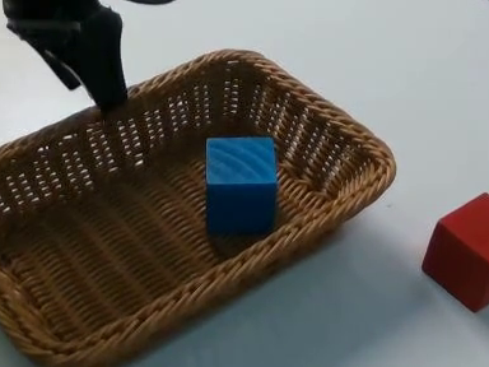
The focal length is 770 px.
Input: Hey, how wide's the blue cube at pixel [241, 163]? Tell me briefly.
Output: Looks like 49mm.
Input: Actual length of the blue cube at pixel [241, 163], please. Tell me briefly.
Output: 72mm end to end.
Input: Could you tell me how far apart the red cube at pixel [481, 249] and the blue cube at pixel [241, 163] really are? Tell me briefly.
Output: I get 168mm.
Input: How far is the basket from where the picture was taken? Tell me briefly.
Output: About 594mm from the camera.
